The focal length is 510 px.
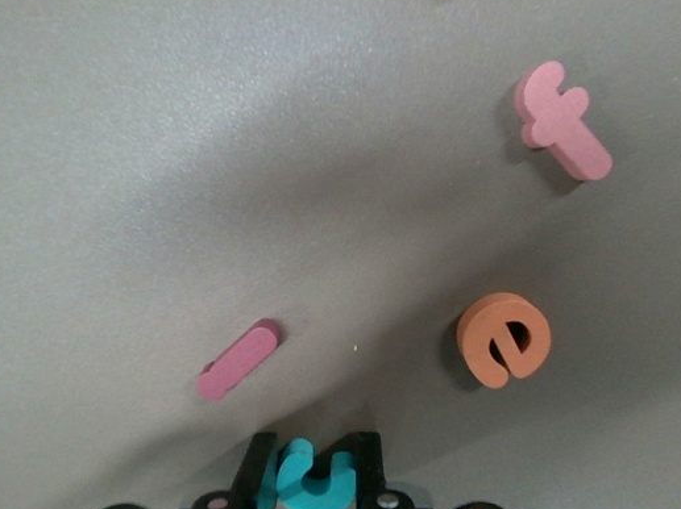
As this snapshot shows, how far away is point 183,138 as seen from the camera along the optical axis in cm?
13.6

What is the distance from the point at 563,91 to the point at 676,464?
0.404 feet

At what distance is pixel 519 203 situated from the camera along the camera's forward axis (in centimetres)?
14.1

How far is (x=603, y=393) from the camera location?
0.153 m

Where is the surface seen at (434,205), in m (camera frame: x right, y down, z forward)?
(0.026, -0.013, 0.141)

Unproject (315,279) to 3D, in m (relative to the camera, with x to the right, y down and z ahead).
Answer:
(-0.007, 0.007, 0.144)

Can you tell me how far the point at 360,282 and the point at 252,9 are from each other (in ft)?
0.251

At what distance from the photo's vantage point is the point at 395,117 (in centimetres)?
13.6

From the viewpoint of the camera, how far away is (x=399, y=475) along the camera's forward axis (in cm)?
15.7

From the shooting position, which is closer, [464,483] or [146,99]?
[146,99]

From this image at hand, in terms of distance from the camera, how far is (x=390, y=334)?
14.8cm

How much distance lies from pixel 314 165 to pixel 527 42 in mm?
64

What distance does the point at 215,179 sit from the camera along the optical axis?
138mm

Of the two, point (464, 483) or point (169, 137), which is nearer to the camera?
point (169, 137)

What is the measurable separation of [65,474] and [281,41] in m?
0.143

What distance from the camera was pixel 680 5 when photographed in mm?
132

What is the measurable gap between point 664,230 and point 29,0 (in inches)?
7.06

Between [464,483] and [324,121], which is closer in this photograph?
[324,121]

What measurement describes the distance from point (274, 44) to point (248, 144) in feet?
0.086

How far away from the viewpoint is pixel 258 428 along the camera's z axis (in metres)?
0.153

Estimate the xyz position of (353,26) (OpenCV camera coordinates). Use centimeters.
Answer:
(0.3, -5.8, 13.1)
